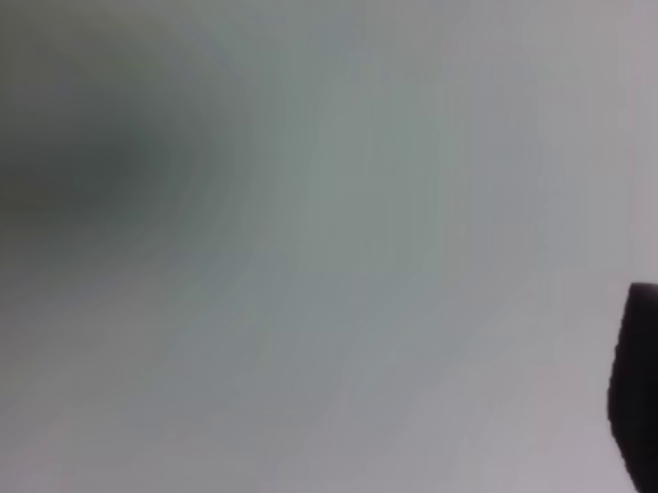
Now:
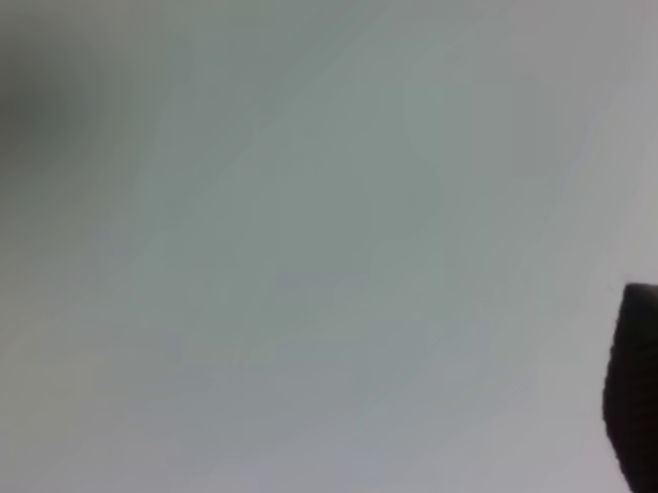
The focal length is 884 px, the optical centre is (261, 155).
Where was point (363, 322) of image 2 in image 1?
[569, 105]
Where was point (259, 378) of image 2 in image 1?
[485, 151]
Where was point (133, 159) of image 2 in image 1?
[368, 1]
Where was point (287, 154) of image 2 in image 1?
out of view
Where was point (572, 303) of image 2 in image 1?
out of view
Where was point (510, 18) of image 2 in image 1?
out of view
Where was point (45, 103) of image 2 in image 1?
out of view
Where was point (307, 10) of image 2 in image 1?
out of view
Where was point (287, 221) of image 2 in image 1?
[495, 35]
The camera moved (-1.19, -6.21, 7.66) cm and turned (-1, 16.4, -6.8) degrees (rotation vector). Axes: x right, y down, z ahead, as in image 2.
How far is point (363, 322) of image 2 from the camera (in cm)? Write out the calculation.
Match in image 1: (569, 105)
Lens distortion: small
With the camera's turn undone = (569, 105) rotated by (1, -16.4, 6.8) degrees = (309, 113)
Shift in y = 113 − 322 = -209 px
Pixels from centre = 113 − 155 = -42 px
Depth = (focal length × move down − pixels from centre × move ahead) ÷ shift = (884 × (-6.21) − (-42) × 7.66) ÷ (-209) = (-5489.64 − (-321.72)) ÷ (-209) = -5167.92 ÷ (-209) = 24.7 cm
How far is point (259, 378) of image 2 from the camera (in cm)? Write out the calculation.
Match in image 1: (485, 151)
Lens distortion: small
With the camera's turn undone = (485, 151) rotated by (1, -16.4, 6.8) degrees = (228, 147)
Shift in y = 147 − 378 = -231 px
Pixels from centre = 147 − 155 = -8 px
Depth = (focal length × move down − pixels from centre × move ahead) ÷ shift = (884 × (-6.21) − (-8) × 7.66) ÷ (-231) = (-5489.64 − (-61.28)) ÷ (-231) = -5428.36 ÷ (-231) = 23.5 cm
